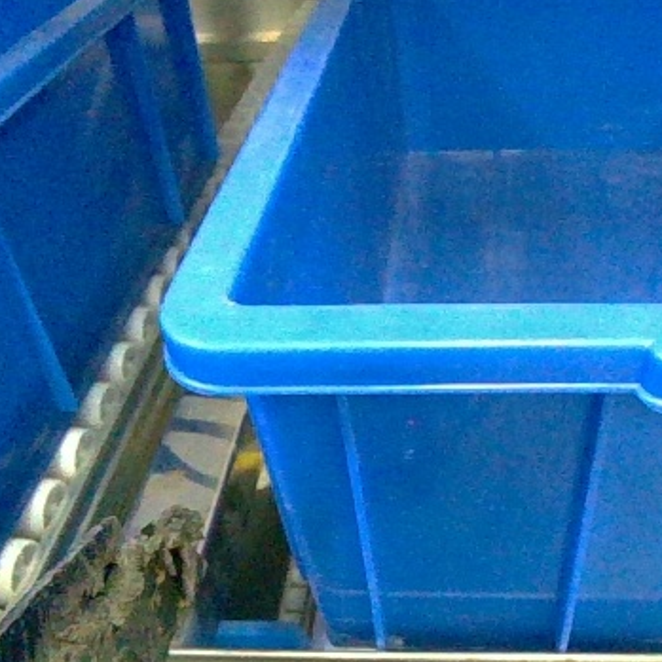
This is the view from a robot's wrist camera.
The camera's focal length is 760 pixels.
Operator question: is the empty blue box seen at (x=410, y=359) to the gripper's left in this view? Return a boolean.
true
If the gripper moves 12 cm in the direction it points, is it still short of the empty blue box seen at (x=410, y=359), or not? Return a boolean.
false
